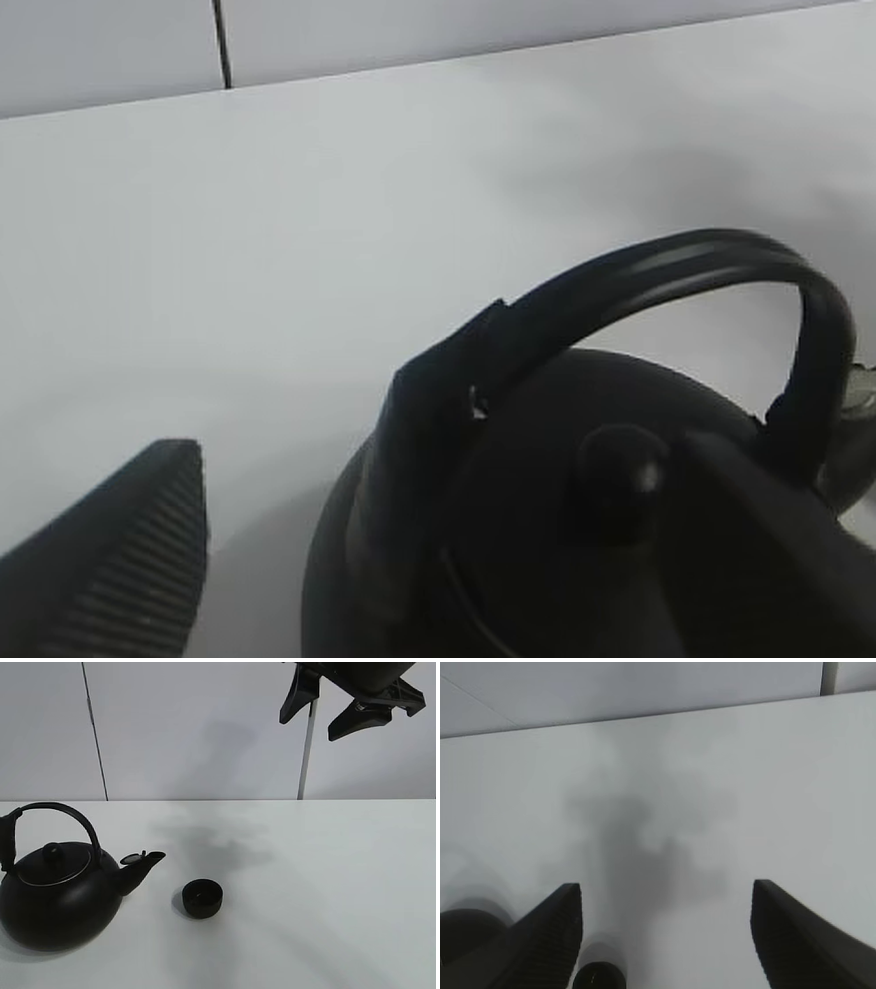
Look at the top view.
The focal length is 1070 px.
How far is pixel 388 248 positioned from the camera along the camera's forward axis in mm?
455

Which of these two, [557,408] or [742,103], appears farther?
[742,103]

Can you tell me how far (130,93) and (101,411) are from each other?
212 millimetres

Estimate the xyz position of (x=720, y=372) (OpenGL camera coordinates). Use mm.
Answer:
(107, -17, -407)

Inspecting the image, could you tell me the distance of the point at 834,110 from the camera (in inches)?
21.50

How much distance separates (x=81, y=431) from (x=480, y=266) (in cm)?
17.0

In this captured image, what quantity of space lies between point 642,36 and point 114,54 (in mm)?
279

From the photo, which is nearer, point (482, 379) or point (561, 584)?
point (482, 379)

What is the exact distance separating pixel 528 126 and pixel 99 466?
0.268 meters

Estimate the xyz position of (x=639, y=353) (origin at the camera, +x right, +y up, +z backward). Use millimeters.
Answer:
(78, -10, -412)

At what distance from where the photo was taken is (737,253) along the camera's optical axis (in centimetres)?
17.6

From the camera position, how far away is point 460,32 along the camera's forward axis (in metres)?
0.575

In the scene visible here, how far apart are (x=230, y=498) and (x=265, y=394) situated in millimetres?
47

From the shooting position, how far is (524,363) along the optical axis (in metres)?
0.175

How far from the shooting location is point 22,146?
49.2cm

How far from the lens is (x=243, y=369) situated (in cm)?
40.1

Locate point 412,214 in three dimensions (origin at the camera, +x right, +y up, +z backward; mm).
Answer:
(-11, 51, -471)

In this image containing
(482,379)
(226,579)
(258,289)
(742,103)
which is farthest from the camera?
(742,103)

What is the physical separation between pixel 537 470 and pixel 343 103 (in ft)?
1.027

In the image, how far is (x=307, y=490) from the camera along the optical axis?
36.1 cm

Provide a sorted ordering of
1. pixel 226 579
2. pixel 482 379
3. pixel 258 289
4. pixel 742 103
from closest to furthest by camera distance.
pixel 482 379 → pixel 226 579 → pixel 258 289 → pixel 742 103

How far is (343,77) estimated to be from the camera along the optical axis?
1.796 ft
